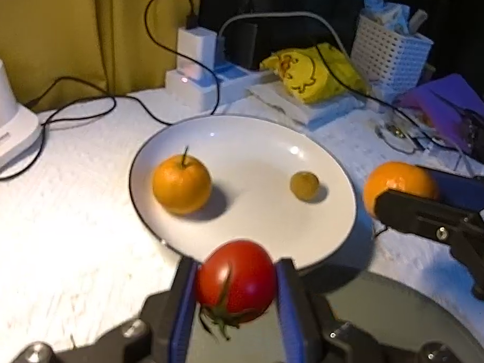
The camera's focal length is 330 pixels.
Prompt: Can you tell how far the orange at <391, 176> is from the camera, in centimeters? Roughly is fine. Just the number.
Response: 15

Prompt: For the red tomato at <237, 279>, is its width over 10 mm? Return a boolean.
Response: true

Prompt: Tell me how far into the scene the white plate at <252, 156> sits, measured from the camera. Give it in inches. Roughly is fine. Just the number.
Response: 12

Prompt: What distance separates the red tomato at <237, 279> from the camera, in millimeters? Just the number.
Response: 103

